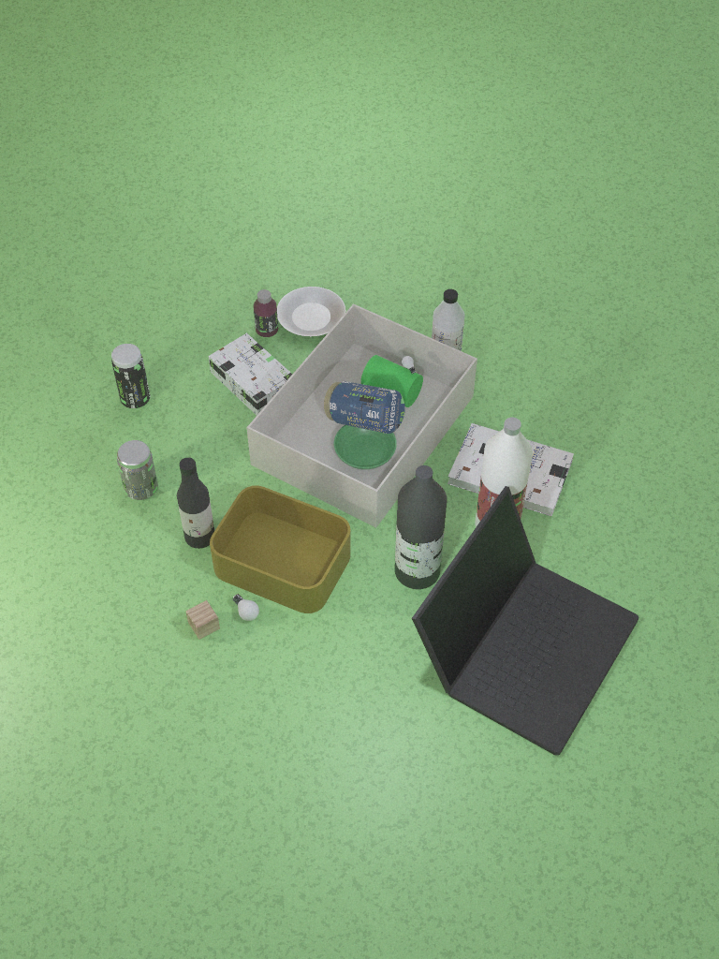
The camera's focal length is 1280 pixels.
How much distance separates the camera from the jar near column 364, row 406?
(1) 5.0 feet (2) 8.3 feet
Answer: (2) 8.3 feet
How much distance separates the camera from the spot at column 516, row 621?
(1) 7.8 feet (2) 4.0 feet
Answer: (1) 7.8 feet
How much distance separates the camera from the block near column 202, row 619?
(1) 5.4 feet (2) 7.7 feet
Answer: (2) 7.7 feet
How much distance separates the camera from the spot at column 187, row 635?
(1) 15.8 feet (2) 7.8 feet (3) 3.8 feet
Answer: (2) 7.8 feet
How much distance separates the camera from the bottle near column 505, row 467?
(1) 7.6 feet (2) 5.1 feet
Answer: (1) 7.6 feet
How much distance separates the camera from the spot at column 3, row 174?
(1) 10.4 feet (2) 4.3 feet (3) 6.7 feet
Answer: (1) 10.4 feet
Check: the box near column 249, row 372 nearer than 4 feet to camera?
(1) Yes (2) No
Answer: (2) No
